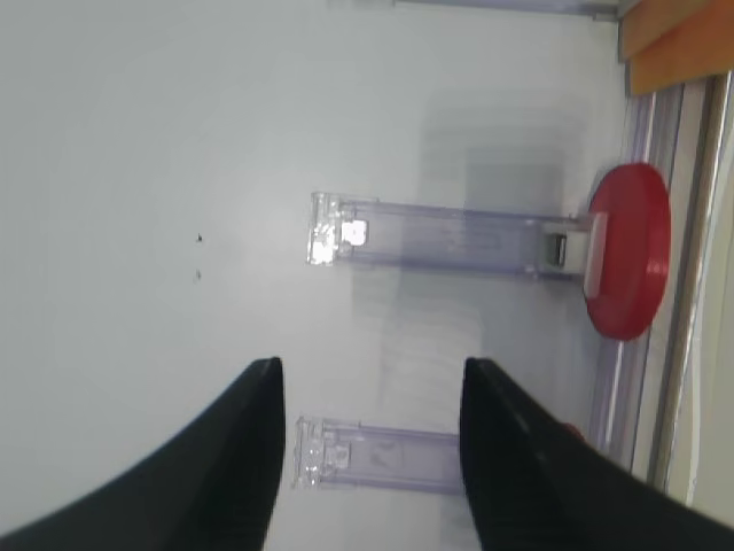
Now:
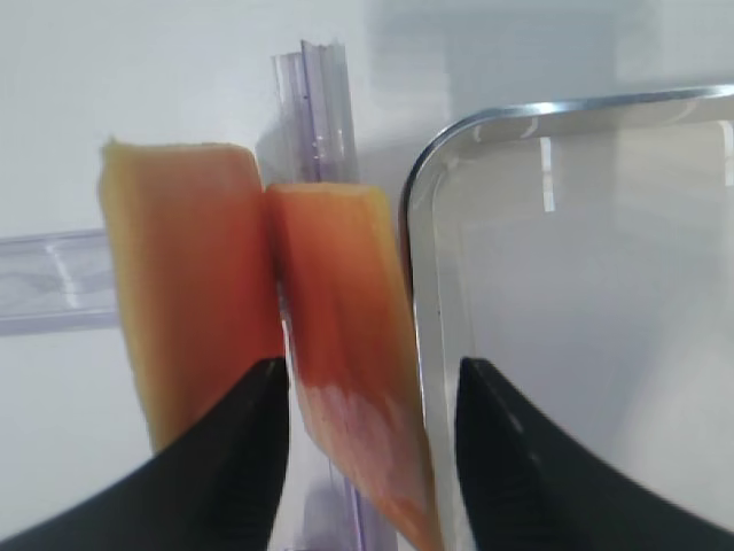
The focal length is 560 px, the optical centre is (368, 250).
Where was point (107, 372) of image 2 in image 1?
[484, 53]
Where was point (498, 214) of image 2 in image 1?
out of view
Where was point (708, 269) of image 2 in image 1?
out of view
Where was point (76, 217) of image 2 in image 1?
out of view
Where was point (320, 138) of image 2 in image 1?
out of view
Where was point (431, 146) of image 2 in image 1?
out of view
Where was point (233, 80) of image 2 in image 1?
out of view
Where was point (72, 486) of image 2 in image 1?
[430, 138]
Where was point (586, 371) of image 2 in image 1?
out of view
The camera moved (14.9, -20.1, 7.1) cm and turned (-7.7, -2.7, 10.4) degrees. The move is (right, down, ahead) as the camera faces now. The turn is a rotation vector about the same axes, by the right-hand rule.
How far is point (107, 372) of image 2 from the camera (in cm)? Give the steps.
Same point in image 1: (484, 53)
Lens distortion: small
With the camera's turn undone = (484, 53) rotated by (7.7, 2.7, -10.4) degrees = (472, -60)
Parallax in y = -60 - 372 = -432 px
Pixels from centre = -60 - 250 = -310 px
Depth = (focal length * move down - pixels from centre * move ahead) / parallax = (560 * (-20.1) - (-310) * 7.1) / (-432) = (-11256 - (-2201)) / (-432) = -9055 / (-432) = 21.0 cm
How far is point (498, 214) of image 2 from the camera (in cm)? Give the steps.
Same point in image 1: out of view, so can't triangulate
Estimated depth: about 18.9 cm
